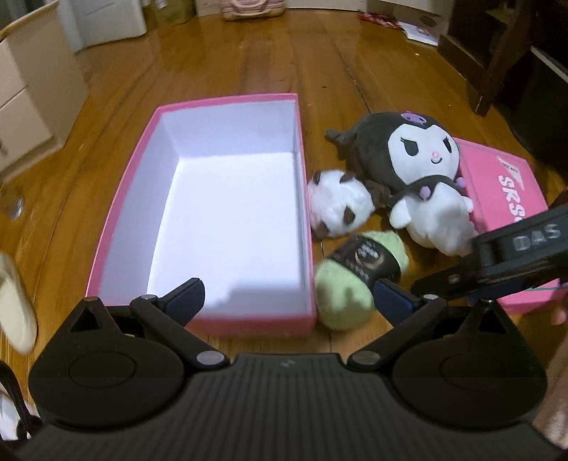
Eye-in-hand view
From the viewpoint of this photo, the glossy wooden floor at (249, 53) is 63.9 centimeters away.
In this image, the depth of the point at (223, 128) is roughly 35.7 centimeters.
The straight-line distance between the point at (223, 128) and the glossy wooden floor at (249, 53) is 44.8 centimeters.
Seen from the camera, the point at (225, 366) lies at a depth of 6.0 centimeters.
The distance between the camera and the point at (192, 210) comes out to 36.1 centimeters.
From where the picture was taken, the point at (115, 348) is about 5.6 centimeters away.
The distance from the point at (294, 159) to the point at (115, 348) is 37.5 centimeters.
